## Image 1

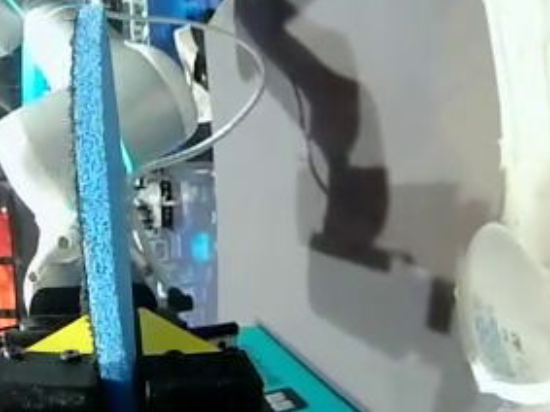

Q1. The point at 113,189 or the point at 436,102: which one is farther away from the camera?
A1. point at 436,102

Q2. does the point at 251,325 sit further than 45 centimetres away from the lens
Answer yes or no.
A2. yes

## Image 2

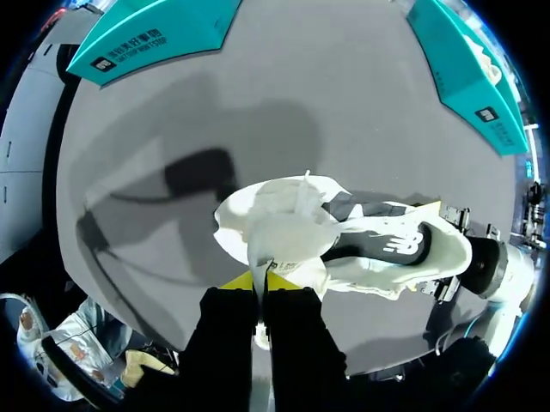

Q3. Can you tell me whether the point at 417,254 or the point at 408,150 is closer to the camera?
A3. point at 417,254

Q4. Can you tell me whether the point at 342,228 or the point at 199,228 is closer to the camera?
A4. point at 342,228

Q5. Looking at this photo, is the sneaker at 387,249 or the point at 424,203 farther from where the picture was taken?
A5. point at 424,203

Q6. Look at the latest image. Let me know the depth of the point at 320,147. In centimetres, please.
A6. 21.5

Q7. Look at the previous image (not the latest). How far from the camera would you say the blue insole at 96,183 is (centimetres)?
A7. 7.4

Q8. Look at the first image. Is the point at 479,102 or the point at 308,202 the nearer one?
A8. point at 479,102

